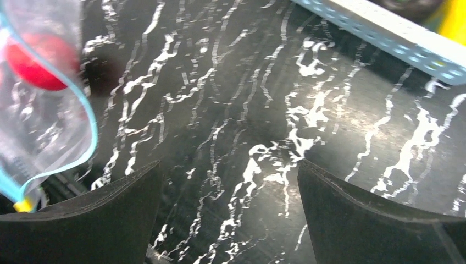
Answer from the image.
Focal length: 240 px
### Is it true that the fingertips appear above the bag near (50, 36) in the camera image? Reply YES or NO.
NO

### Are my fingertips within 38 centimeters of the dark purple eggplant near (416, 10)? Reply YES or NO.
YES

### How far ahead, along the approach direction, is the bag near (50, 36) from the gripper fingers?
27.0 centimeters

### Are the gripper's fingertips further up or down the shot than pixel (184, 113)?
down

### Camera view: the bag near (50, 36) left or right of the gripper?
left

